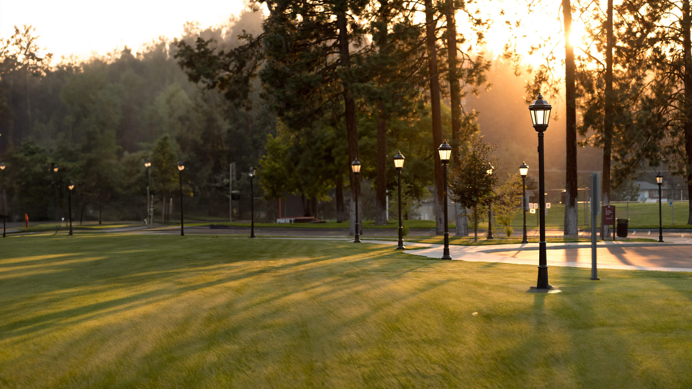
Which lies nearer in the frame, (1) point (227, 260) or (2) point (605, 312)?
(2) point (605, 312)

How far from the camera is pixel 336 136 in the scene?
2048 inches

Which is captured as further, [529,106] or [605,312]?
[529,106]

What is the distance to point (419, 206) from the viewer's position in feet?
179

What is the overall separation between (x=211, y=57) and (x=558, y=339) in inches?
1460

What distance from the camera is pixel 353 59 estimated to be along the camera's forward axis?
3622cm

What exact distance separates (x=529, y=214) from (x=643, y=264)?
2226 inches

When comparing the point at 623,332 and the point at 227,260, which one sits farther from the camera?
the point at 227,260

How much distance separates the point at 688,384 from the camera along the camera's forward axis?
704 cm

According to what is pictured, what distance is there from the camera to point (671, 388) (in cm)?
698

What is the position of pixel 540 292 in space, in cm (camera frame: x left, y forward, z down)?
(-373, 1145, 188)

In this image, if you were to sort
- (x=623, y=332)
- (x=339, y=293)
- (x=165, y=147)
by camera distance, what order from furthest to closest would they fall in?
(x=165, y=147) → (x=339, y=293) → (x=623, y=332)

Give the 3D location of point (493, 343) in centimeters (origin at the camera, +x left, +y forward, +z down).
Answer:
(-204, 826, 206)

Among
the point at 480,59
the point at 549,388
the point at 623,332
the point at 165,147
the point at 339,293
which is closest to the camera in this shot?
the point at 549,388

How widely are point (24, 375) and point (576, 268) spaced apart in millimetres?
13498

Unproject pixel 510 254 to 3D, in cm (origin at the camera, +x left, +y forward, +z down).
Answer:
(-621, 2253, 228)

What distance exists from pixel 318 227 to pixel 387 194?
34.1ft

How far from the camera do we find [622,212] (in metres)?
61.6

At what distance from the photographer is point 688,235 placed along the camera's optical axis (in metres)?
35.4

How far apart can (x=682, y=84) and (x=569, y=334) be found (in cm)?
4600

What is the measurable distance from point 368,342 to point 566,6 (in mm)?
30739

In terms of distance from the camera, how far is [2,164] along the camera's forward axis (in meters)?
58.7

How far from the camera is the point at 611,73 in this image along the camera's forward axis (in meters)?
37.7
